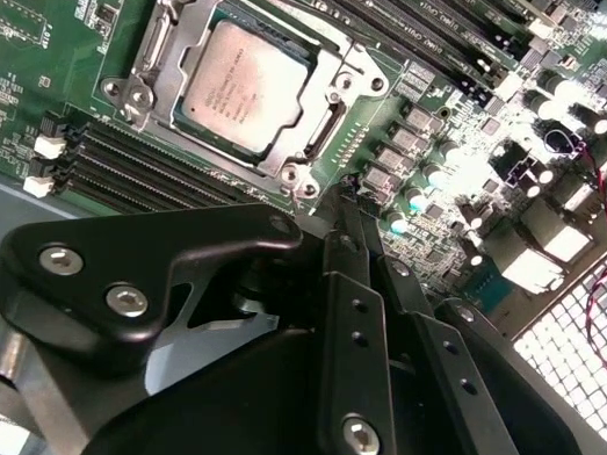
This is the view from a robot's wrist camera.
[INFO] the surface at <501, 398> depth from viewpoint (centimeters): 9.5
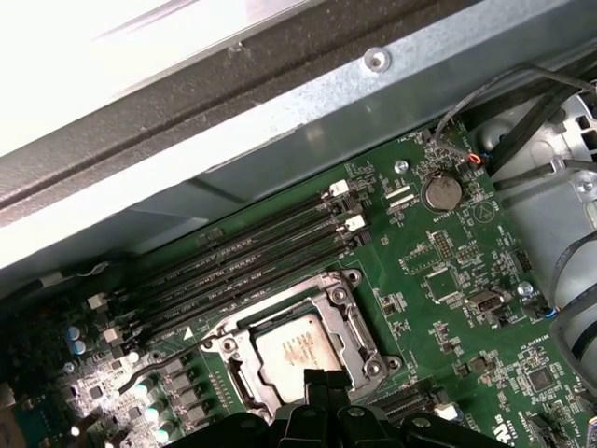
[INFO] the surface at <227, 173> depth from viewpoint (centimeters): 12.4
